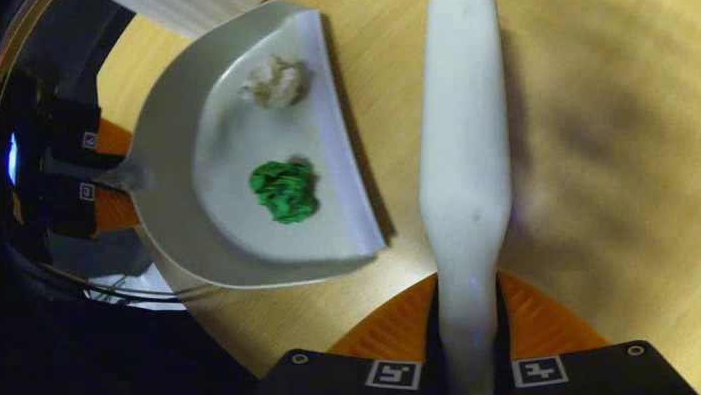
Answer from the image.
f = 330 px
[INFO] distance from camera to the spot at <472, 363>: 9 cm
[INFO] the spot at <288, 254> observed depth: 22 cm
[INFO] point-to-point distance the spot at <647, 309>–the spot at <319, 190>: 22 cm
